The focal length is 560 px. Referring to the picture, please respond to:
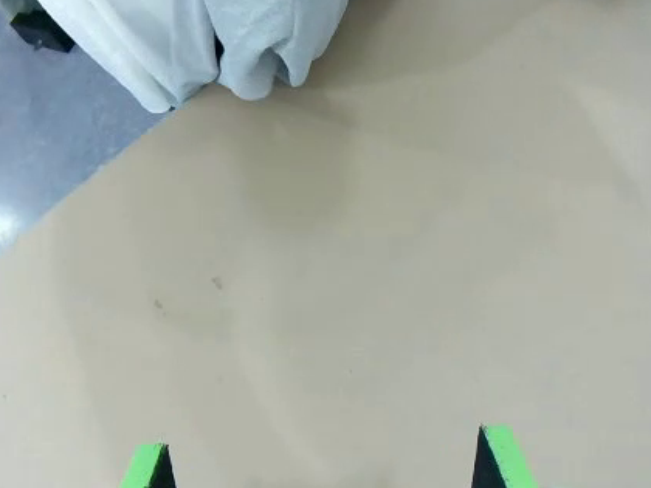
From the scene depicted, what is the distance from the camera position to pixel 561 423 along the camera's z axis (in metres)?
0.39

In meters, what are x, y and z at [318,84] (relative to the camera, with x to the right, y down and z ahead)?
(-0.005, -0.155, 0.530)

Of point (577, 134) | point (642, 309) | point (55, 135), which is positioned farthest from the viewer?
point (55, 135)

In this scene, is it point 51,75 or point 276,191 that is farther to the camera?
point 51,75

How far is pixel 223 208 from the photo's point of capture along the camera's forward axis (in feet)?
1.65

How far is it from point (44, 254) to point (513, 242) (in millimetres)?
446

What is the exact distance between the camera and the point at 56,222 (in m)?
0.53

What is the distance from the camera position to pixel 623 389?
1.292ft

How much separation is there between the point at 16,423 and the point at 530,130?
556 mm

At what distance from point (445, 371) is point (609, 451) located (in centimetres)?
15.1

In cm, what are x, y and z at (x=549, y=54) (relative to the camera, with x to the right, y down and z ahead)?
(22.3, -18.5, 50.2)

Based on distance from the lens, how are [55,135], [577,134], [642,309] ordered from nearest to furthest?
1. [642,309]
2. [577,134]
3. [55,135]

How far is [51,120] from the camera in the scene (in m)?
1.70

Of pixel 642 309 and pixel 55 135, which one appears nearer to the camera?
pixel 642 309

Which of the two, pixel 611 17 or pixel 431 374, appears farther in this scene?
pixel 611 17

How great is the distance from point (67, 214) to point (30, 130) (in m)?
1.43

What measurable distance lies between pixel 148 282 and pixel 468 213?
0.949ft

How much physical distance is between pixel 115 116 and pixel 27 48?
0.63 meters

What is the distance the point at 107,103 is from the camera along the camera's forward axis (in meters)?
1.67

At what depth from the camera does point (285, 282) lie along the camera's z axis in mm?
469

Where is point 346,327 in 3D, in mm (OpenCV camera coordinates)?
(17, 67, 448)

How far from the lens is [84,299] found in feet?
1.62

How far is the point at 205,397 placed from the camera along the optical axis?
0.45 metres
